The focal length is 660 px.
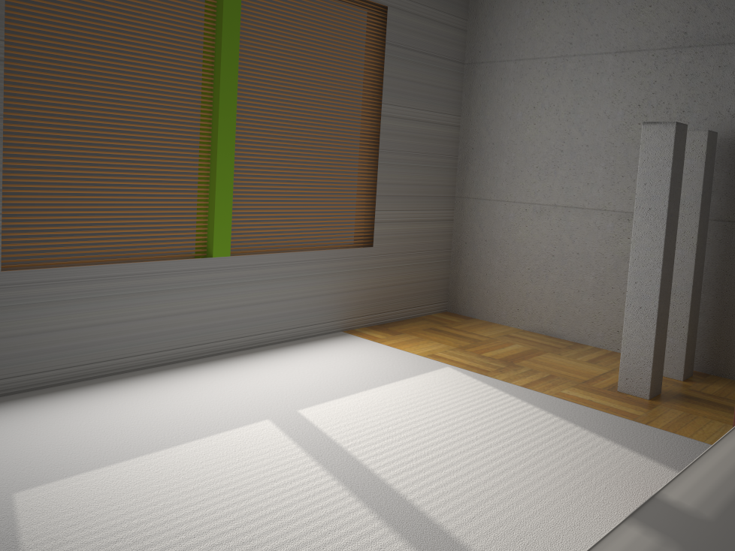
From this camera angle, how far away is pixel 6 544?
7.45ft

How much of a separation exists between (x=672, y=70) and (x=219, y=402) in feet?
12.7

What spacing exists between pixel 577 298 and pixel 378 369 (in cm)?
196

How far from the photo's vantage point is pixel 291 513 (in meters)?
2.57

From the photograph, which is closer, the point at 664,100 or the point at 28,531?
the point at 28,531

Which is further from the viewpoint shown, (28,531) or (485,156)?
(485,156)

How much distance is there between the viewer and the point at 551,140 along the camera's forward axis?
543 cm

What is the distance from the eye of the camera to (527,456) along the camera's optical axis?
3214 millimetres

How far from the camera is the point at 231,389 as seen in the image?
387 cm

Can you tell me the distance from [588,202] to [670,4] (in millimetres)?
1563

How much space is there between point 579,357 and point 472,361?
0.88 meters

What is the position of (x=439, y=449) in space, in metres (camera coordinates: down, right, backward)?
(0.82, 0.34, -3.23)

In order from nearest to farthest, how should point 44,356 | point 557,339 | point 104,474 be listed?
point 104,474, point 44,356, point 557,339

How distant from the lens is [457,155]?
6077mm

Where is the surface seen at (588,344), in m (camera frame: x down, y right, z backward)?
(0.55, 1.77, -5.38)

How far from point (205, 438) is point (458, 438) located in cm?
123

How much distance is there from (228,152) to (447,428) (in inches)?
87.0

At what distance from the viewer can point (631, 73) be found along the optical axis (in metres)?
4.93

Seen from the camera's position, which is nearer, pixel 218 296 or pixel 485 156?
pixel 218 296

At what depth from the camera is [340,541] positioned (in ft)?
7.90

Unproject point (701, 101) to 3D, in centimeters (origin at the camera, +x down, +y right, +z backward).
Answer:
(-123, 237, -462)

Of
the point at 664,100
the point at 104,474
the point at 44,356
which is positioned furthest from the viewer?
the point at 664,100

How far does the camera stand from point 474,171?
19.6ft
